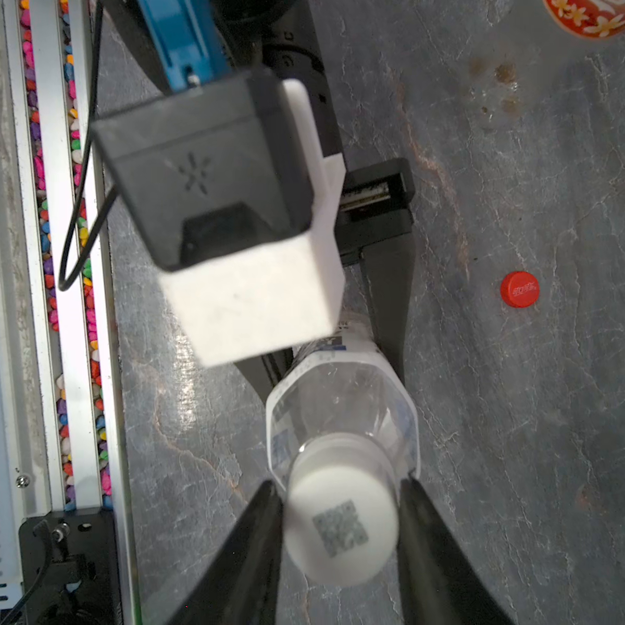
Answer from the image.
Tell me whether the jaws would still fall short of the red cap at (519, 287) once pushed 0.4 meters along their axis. nope
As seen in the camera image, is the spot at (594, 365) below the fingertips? Nope.
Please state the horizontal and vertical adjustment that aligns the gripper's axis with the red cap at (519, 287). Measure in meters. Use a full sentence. To center the red cap at (519, 287) on the tool axis, the gripper moves 0.15 meters right and 0.03 meters down.
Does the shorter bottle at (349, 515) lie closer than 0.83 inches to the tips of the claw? yep
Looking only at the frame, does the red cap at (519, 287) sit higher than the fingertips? Yep.
